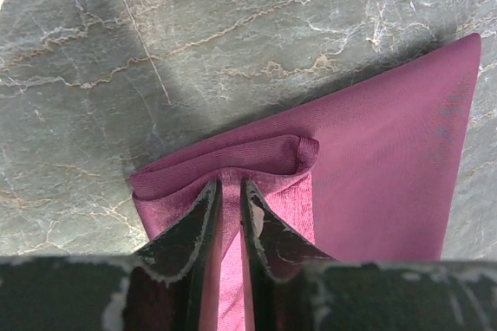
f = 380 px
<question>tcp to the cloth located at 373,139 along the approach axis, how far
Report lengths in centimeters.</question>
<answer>Roughly 3.8 cm ahead of the tips.</answer>
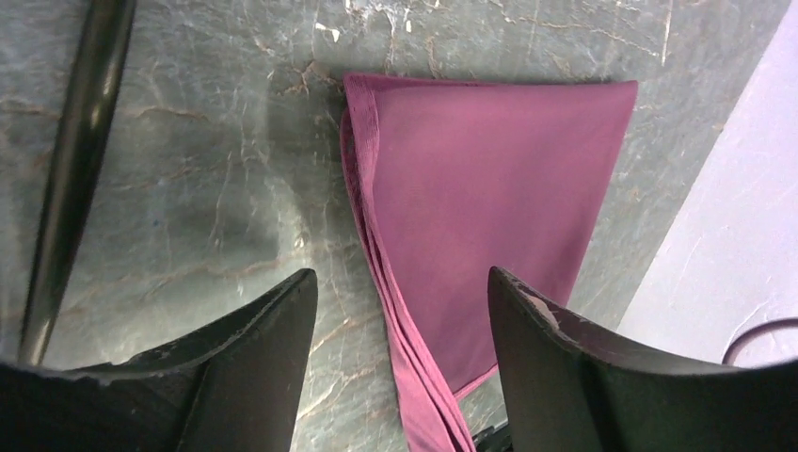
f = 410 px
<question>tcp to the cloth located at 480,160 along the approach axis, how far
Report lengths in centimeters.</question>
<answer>Roughly 7.3 cm ahead of the tips.</answer>
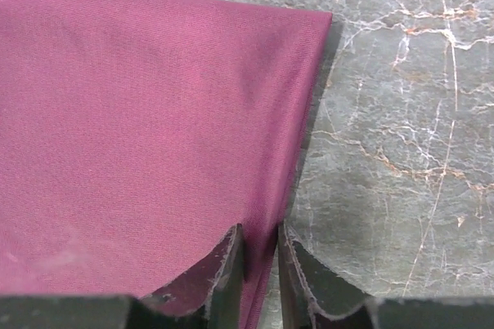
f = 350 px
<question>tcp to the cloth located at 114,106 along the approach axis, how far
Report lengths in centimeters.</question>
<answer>Roughly 4.6 cm ahead of the tips.</answer>
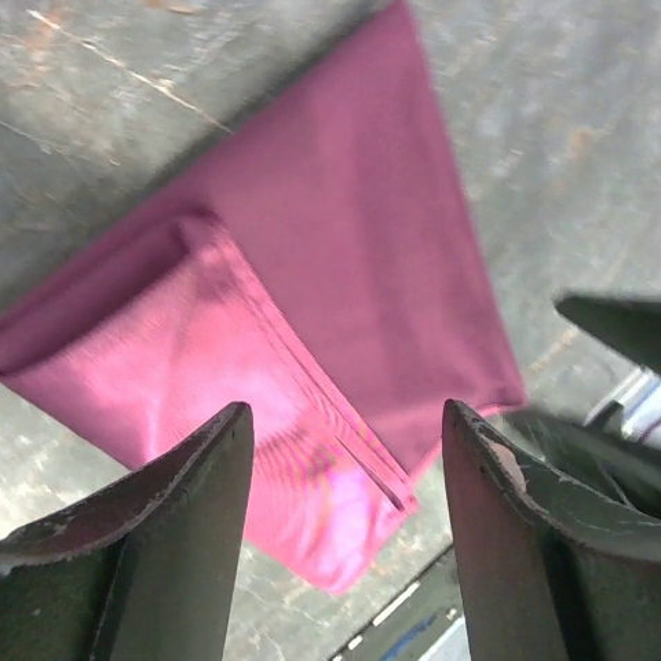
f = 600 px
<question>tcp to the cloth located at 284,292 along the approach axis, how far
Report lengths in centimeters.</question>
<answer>Roughly 7.7 cm ahead of the tips.</answer>
